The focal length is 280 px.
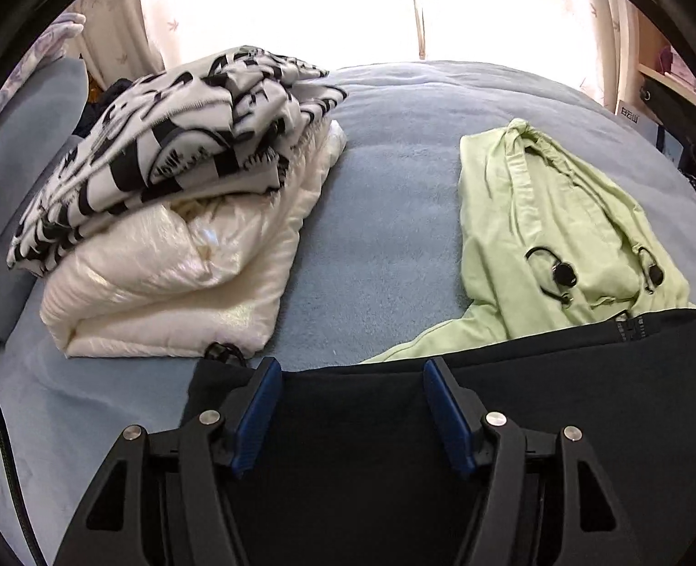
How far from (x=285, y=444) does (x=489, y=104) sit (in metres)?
0.547

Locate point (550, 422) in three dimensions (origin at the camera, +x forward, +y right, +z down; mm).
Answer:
(95, 95, 64)

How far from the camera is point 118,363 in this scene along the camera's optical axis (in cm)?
17.8

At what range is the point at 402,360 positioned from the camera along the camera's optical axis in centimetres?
13.4

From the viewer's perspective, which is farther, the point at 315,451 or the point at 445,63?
the point at 445,63

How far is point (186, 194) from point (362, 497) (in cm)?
16.3

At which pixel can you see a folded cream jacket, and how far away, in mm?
(166, 283), 131 mm

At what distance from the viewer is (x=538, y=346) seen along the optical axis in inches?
4.71

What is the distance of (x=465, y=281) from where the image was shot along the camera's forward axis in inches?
6.50

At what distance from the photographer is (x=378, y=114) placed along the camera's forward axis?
1.194ft

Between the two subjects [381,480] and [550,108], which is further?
[550,108]

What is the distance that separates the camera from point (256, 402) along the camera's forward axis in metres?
0.084

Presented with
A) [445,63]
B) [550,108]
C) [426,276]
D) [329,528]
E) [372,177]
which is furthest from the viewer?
[445,63]

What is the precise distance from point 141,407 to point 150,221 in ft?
0.445

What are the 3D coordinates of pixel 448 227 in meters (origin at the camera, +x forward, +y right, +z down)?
(0.213, 0.081, -0.045)

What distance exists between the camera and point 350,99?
1.400 ft

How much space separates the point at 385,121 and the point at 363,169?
134mm

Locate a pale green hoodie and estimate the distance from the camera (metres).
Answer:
[555,219], 0.187 metres

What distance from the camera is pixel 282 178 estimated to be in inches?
5.91
